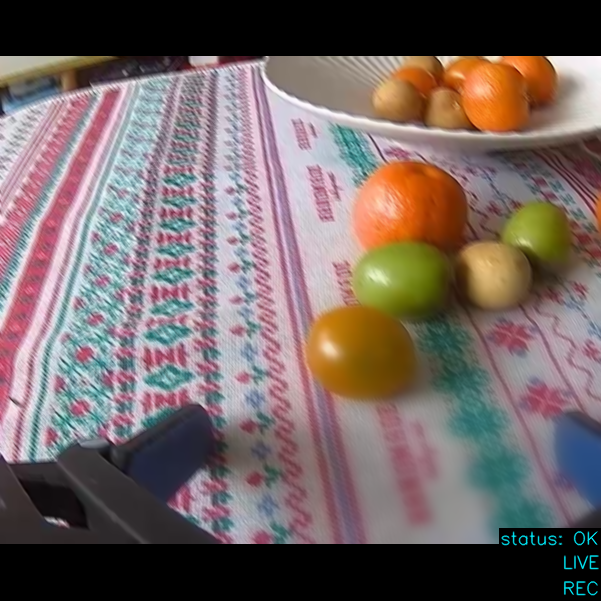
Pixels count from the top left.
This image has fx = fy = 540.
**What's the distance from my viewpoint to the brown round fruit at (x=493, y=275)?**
around 17 cm

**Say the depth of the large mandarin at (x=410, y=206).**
around 18 cm

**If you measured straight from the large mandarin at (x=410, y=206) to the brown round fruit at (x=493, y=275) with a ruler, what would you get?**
around 4 cm

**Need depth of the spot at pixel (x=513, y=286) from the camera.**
around 17 cm

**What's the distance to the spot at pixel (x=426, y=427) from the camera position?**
around 15 cm

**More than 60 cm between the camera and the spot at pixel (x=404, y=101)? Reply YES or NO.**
NO

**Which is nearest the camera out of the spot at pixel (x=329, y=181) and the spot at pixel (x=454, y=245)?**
the spot at pixel (x=454, y=245)

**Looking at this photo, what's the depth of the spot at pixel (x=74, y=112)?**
around 37 cm

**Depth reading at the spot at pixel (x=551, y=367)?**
around 16 cm

